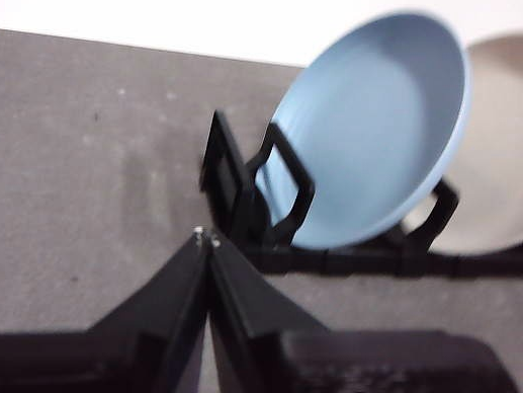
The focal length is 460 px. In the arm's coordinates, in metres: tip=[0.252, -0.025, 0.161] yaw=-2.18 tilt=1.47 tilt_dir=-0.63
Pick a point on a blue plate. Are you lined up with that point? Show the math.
Blue plate: at (374, 131)
Where the gripper would land if lowered straight down: below the picture
Offset right in the picture ≈ 0.143 m
Offset up in the picture ≈ 0.227 m
Picture right, in the arm's axes = (cos(yaw), sin(yaw)) = (cos(-2.18), sin(-2.18)) = (-0.572, -0.820)
Picture up, in the arm's axes = (-sin(yaw), cos(yaw)) = (0.820, -0.572)
Move = offset right * picture right + offset up * picture up = 0.143 * (-0.572, -0.820) + 0.227 * (0.820, -0.572) = (0.104, -0.247) m
Target = tip + move = (0.252, -0.025) + (0.104, -0.247) = (0.356, -0.272) m
Distance to move = sqrt(0.104^2 + (-0.247)^2) = 0.268 m
Lined up (within 0.02 m)? 0.268 >= 0.02, so no
